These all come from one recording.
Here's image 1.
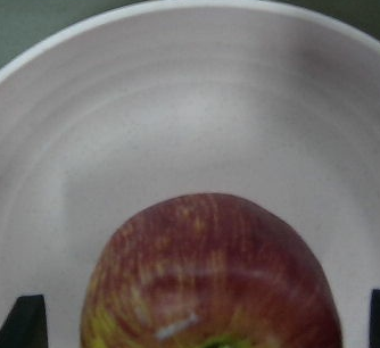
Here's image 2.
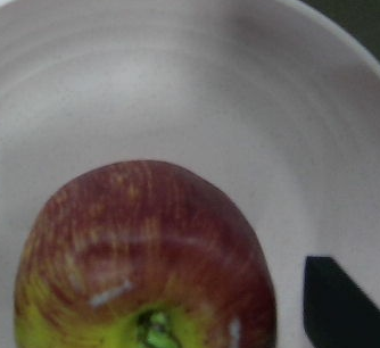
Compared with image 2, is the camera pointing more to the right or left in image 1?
left
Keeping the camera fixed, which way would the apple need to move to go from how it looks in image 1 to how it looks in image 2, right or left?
left
